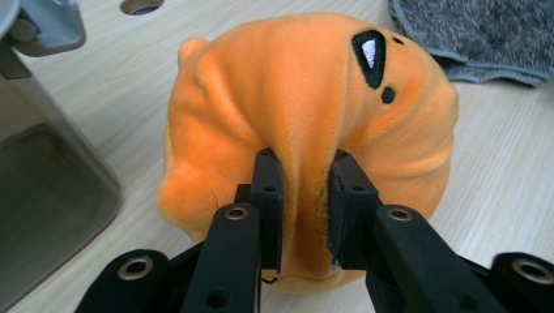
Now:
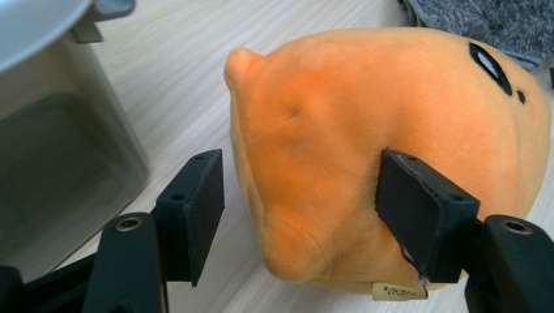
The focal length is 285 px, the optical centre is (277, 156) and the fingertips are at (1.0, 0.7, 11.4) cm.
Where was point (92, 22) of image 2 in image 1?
[17, 58]
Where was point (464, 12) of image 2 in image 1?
[458, 27]
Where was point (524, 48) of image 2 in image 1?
[529, 63]
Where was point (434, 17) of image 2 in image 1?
[423, 34]
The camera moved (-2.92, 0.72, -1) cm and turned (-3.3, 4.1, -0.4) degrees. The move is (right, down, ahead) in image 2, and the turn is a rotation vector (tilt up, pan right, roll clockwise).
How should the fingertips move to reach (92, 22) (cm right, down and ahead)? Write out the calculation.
Match in image 1: (17, 58)
Lens distortion: small
Corrected for the turn = (17, 58) rotated by (3.3, -4.1, 0.4) degrees = (-29, 29)
Parallax in x = -29 − 92 = -121 px
Pixels from centre = -29 − 277 = -306 px
Depth = (focal length × move right − pixels from centre × move ahead) ÷ parallax = (285 × (-2.92) − (-306) × (-1)) ÷ (-121) = (-832.2 − 306) ÷ (-121) = -1138.2 ÷ (-121) = 9.4 cm
Right of the camera = (x − centre x) × depth ÷ focal length = (92 − 277) × 9.4 ÷ 285 = -6.1 cm
Down from the camera = (y − centre y) × depth ÷ focal length = (22 − 156) × 9.4 ÷ 285 = -4.4 cm
Offset = (right, down, depth) − fingertips = (-6.1, -4.4, 9.4) − (1.0, 0.7, 11.4) = (-7.1, -5.1, -2.0) cm
Would closing now pinch that exact spot? no
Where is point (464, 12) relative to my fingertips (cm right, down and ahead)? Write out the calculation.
Match in image 1: (458, 27)
Lens distortion: small
Corrected for the turn = (458, 27) rotated by (3.3, -4.1, 0.4) degrees = (436, 14)
Parallax in x = 436 − 464 = -28 px
Pixels from centre = 436 − 277 = 159 px
Depth = (focal length × move right − pixels from centre × move ahead) ÷ parallax = (285 × (-2.92) − 159 × (-1)) ÷ (-28) = (-832.2 − (-159)) ÷ (-28) = -673.2 ÷ (-28) = 24.0 cm
Right of the camera ≈ 16.0 cm
Down from the camera ≈ -12.4 cm
Offset = (right, down, depth) − fingertips = (16.0, -12.4, 24.0) − (1.0, 0.7, 11.4) = (15.0, -13.1, 12.6) cm
Would closing now pinch that exact spot? no
